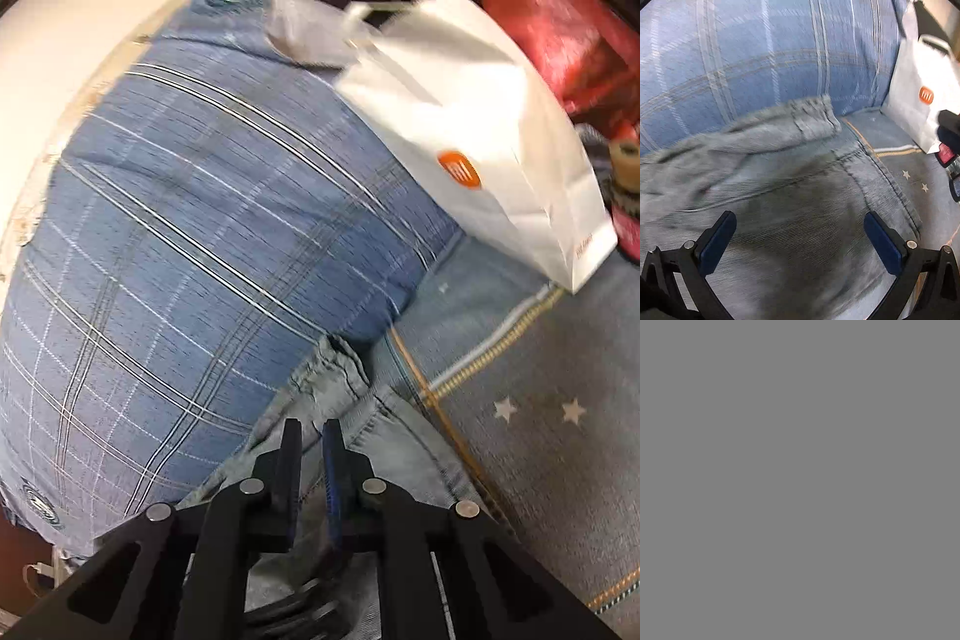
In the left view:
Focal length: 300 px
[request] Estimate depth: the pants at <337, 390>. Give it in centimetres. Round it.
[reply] 28
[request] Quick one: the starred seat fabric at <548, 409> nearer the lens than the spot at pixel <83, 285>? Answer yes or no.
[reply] Yes
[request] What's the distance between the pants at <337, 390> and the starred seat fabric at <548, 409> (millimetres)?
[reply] 188
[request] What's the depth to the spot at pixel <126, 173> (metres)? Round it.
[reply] 0.24
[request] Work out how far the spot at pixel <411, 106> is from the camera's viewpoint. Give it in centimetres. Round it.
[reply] 17
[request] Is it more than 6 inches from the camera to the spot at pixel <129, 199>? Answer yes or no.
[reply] Yes
